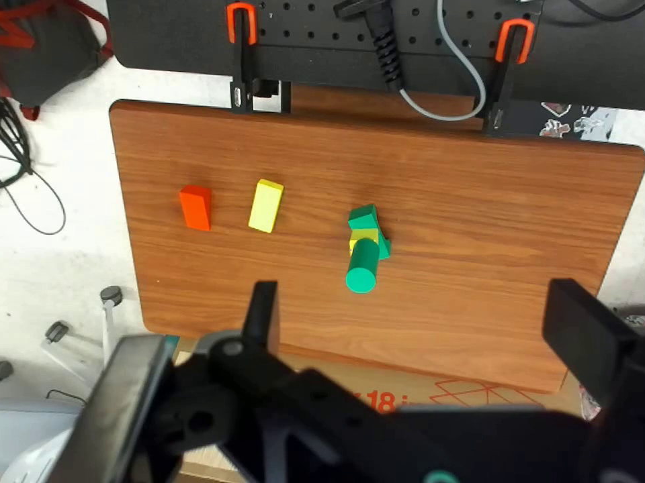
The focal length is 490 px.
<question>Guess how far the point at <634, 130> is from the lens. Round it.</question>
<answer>124 cm.</answer>
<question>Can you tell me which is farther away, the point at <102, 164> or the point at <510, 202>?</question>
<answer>The point at <102, 164>.</answer>
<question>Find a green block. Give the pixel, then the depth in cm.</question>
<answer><362, 265>, 47 cm</answer>
